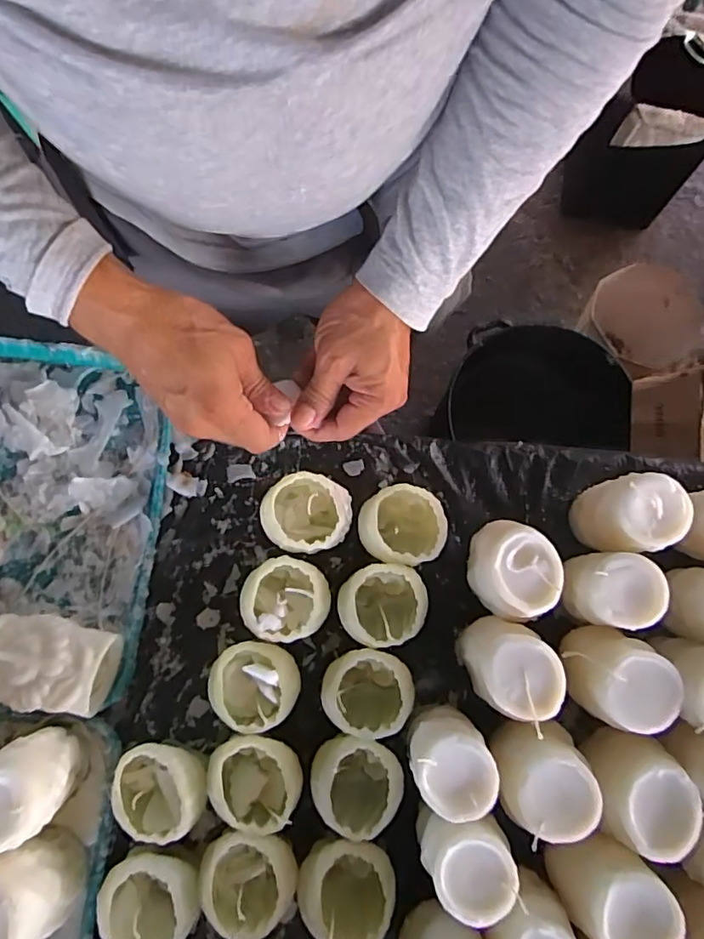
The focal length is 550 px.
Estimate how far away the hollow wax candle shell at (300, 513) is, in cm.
51.2
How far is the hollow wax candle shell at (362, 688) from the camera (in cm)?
49.0
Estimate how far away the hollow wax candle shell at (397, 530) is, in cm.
50.9
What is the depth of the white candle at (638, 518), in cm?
48.9
